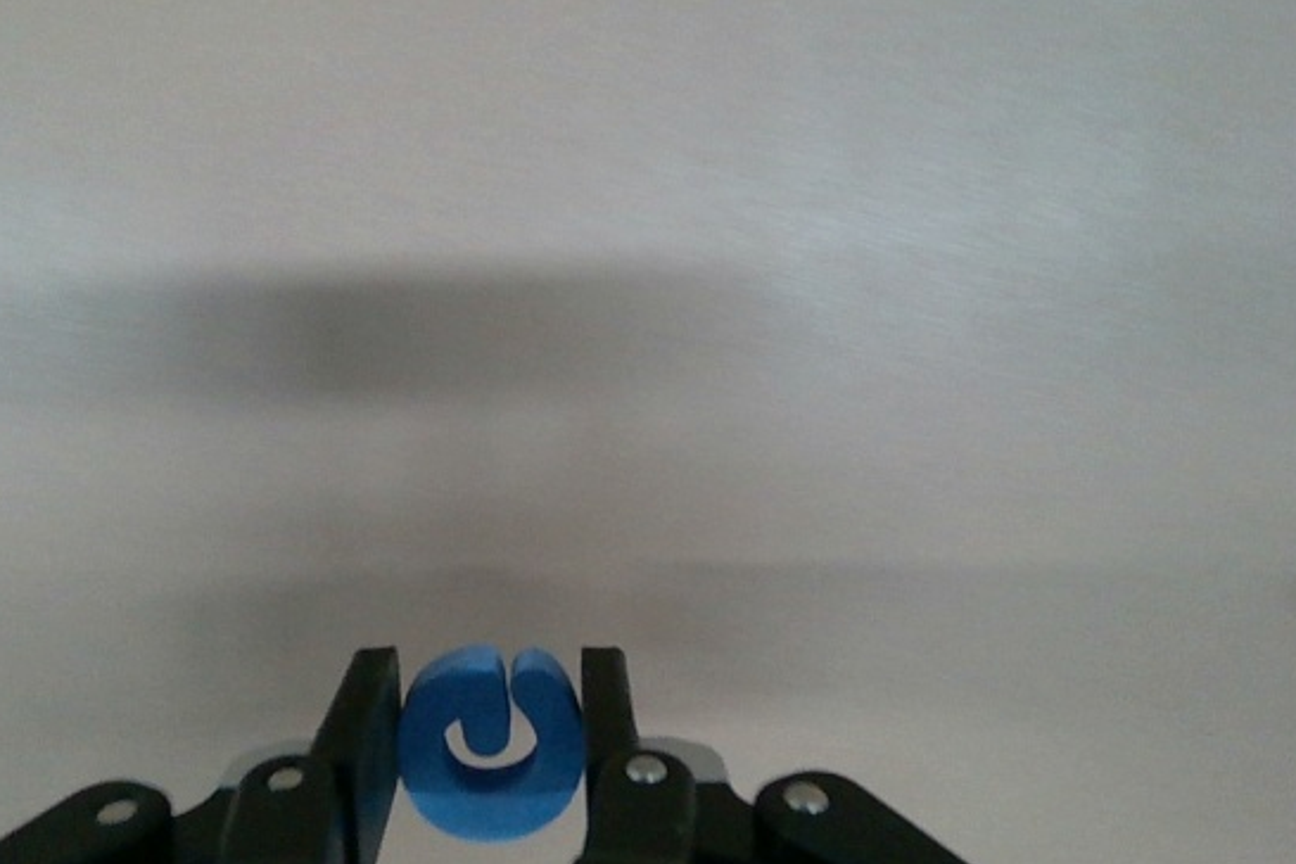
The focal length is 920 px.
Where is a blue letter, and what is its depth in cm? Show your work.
Position in the image: (478, 798)
Edges: (492, 646), (492, 841)
Span in pixels = 841 − 646 = 195 px
True span ≈ 2.9 cm
Distance = focal length × true span / span in pixels = 920 × 2.9 / 195 = 13.7 cm
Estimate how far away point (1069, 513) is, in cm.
20.1
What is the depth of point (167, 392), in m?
0.215
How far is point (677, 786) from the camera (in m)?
0.113
